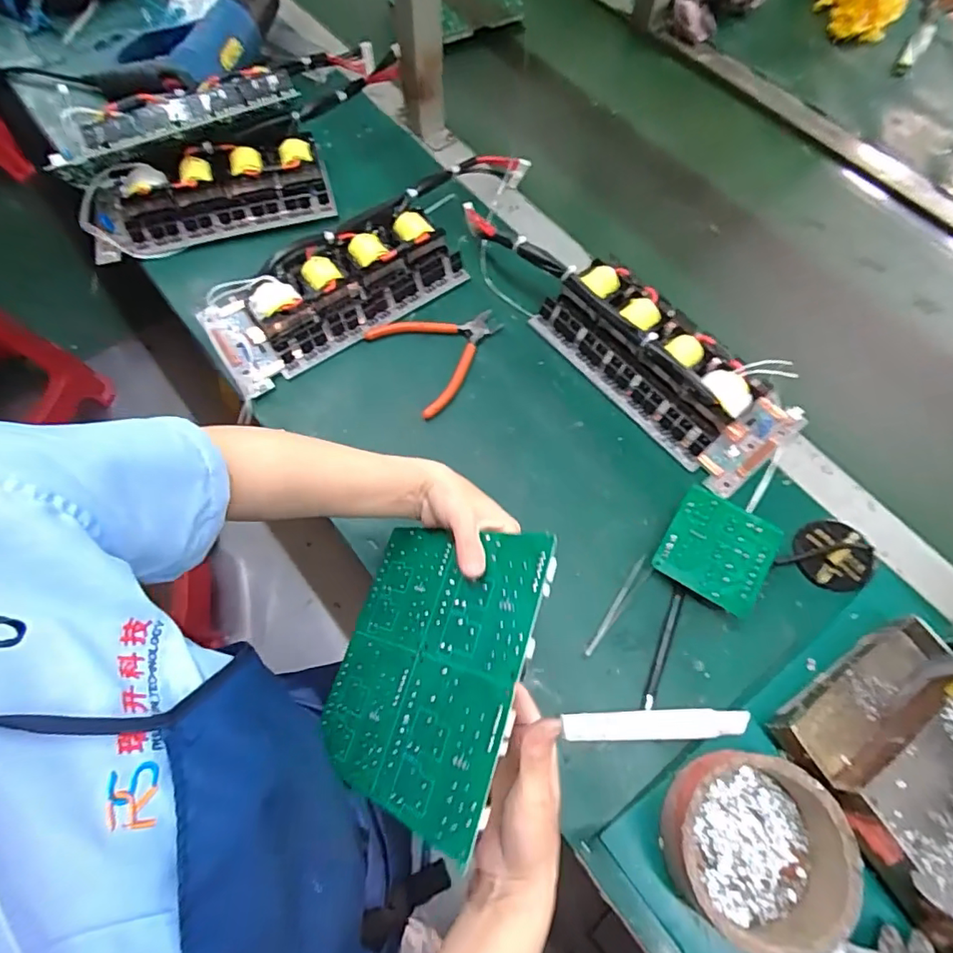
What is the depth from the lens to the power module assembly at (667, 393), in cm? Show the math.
Edge pixels: (563, 274), (772, 460)
Actual size across the view ≈ 29.8 cm
Size in the image = √((772 − 563)² + (460 − 274)²) = 280 px
Focal length ≈ 550 px
Depth = focal length × actual size / size in the image = 550 × 29.8 / 280 = 58.5 cm
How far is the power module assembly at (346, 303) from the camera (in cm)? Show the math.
Edge pixels: (216, 355), (443, 231)
Actual size across the view ≈ 29.1 cm
Size in the image = √((443 − 216)² + (355 − 231)²) = 259 px
Depth = focal length × actual size / size in the image = 550 × 29.1 / 259 = 61.8 cm
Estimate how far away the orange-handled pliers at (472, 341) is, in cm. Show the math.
Edge pixels: (363, 339), (500, 328)
Actual size across the view ≈ 15.3 cm
Size in the image = √((500 − 363)² + (339 − 328)²) = 137 px
Depth = focal length × actual size / size in the image = 550 × 15.3 / 137 = 61.4 cm
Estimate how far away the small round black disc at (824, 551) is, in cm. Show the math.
Edge pixels: (793, 536), (873, 575)
Actual size across the view ≈ 8.4 cm
Size in the image = √((873 − 793)² + (575 − 536)²) = 89 px
Depth = focal length × actual size / size in the image = 550 × 8.4 / 89 = 51.9 cm
